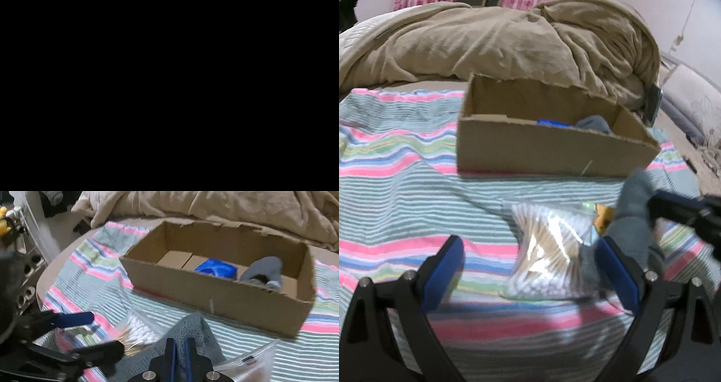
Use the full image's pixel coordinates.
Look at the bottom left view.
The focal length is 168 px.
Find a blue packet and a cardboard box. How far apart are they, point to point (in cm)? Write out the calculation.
Blue packet: pixel (216, 268), depth ≈ 23.4 cm
Cardboard box: pixel (217, 295), depth ≈ 17.9 cm
Difference in the image plane ≈ 4.0 cm
Depth difference = 23.4 − 17.9 = 5.5 cm
Distance = √(difference in the image plane² + depth difference²) = √(4.0² + 5.5²) = 6.8 cm
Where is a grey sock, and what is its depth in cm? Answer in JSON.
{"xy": [195, 330], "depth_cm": 13.2}
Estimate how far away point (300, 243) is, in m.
0.18
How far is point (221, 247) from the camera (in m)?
0.27
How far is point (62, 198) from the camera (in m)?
0.88
